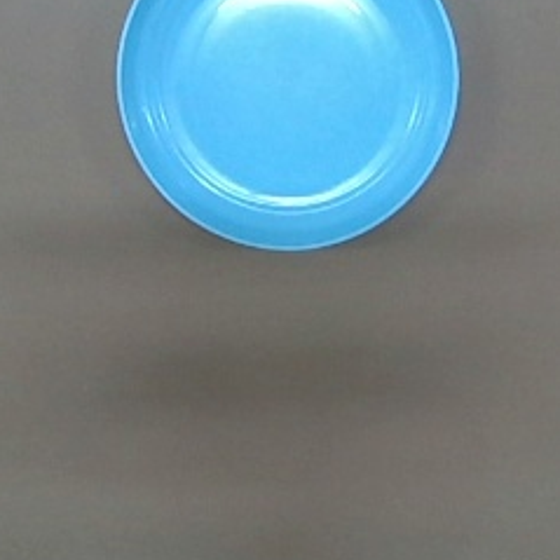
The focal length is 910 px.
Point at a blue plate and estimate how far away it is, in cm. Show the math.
Location: (289, 59)
Edges: (118, 78), (458, 78)
Apparent size = 458 - 118 = 340 px
True size ≈ 19.6 cm
Depth = focal length · true size / apparent size = 910 · 19.6 / 340 = 52.5 cm
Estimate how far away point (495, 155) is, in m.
0.560
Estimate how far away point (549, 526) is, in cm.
62.1
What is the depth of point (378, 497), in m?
0.615
